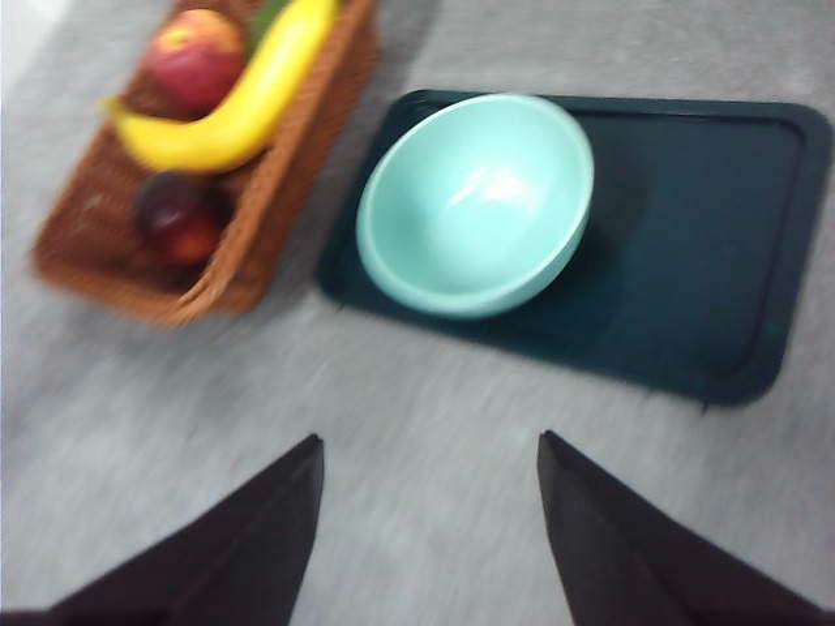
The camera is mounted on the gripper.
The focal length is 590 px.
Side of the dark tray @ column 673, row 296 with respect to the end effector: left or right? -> Right.
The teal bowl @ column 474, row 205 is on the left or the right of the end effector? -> Right.
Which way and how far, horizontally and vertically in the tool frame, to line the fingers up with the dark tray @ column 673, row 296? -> 0.122 m right, 0.028 m down.
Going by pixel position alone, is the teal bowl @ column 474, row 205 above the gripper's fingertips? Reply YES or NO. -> YES.
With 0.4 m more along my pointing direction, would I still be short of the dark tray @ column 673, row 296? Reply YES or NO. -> NO.
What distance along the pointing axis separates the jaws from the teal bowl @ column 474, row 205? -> 0.247 m.
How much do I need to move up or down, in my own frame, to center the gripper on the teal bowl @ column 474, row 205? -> 0.004 m up.
